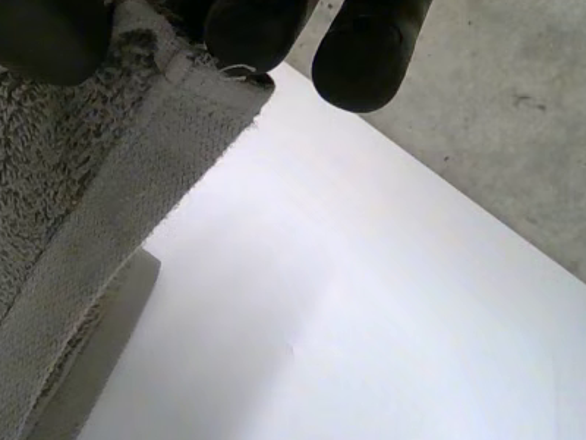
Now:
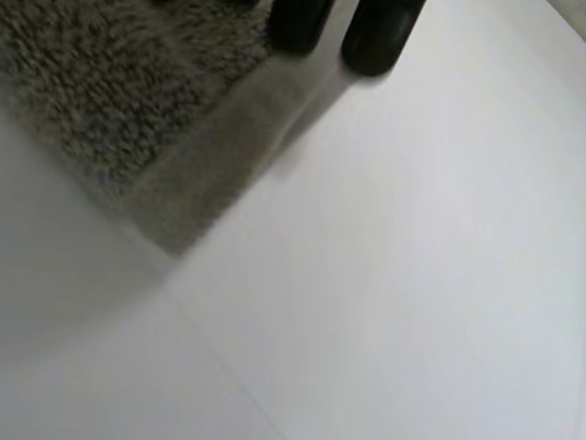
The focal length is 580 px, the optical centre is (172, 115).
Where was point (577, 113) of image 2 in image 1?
[531, 353]
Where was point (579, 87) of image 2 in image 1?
[530, 315]
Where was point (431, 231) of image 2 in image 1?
out of view
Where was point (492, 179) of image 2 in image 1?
out of view
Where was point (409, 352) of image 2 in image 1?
out of view
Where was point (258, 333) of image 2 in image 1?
out of view
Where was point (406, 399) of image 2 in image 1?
out of view
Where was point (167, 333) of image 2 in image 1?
out of view
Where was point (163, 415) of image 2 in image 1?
out of view
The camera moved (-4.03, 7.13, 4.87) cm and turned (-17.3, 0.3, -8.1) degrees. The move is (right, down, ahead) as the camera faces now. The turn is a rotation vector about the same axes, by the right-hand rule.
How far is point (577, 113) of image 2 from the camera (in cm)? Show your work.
Same point in image 1: (531, 353)
Lens distortion: too large to triangulate
Depth by eye: about 36.9 cm
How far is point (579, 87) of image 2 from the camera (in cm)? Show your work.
Same point in image 1: (530, 315)
Lens distortion: too large to triangulate
Depth by eye: about 40.8 cm
